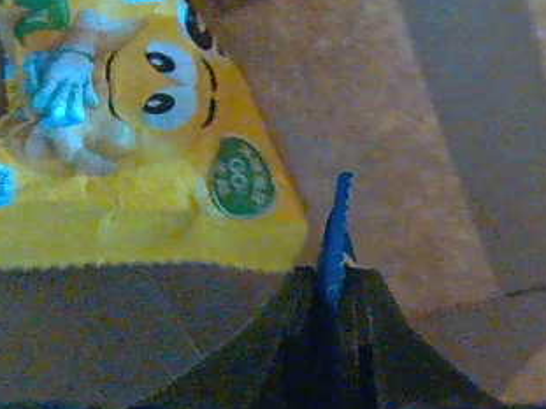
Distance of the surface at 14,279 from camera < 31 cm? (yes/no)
Yes.

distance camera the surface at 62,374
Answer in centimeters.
The z-distance from the camera to the surface at 62,374 is 15.1 cm.

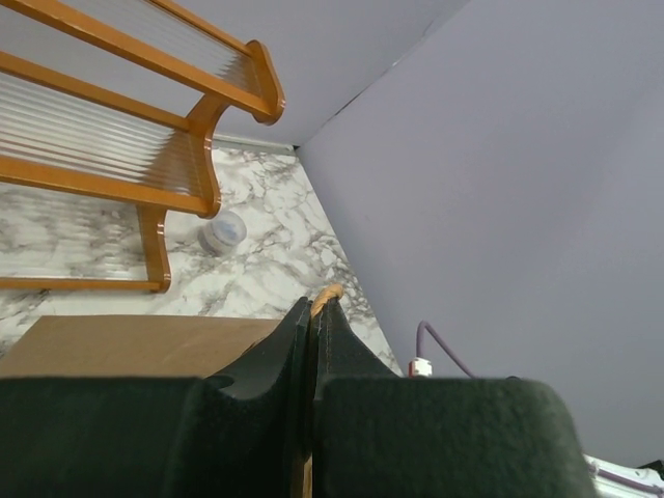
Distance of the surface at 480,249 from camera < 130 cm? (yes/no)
Yes.

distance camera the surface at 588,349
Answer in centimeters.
The z-distance from the camera to the surface at 588,349 is 74.9 cm.

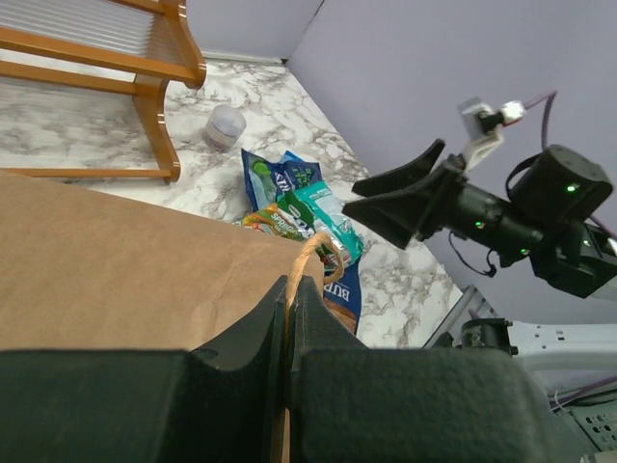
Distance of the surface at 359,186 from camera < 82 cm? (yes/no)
Yes.

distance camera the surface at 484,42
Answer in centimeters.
The z-distance from the camera to the surface at 484,42 is 72.3 cm.

